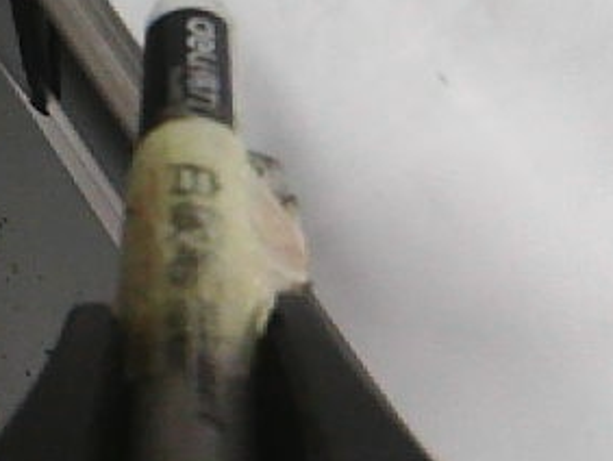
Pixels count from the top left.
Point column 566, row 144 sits 24.9 cm from the camera.
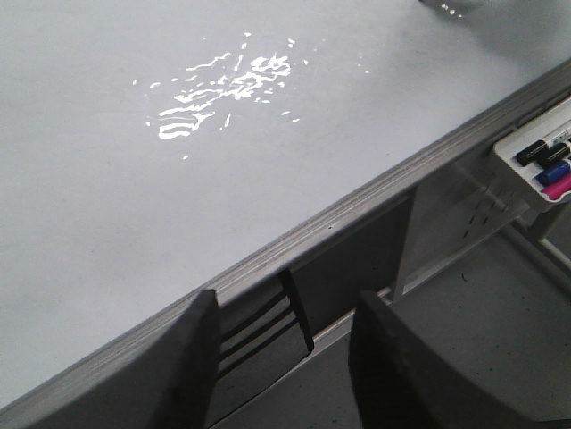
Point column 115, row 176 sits 24.0 cm from the camera.
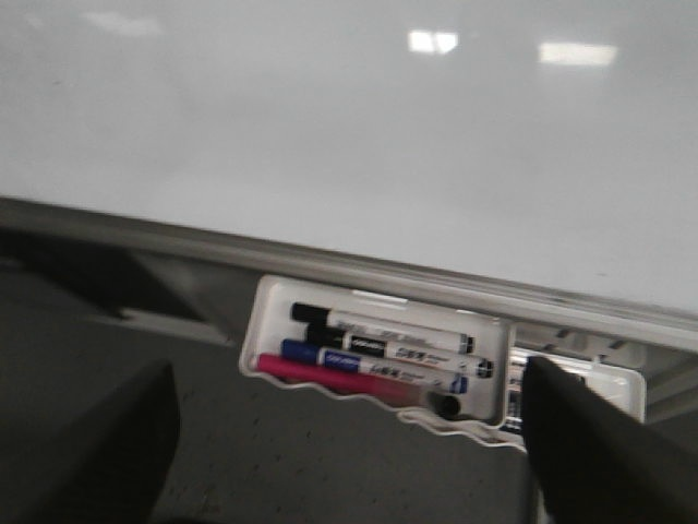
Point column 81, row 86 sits 26.6 cm from the camera.
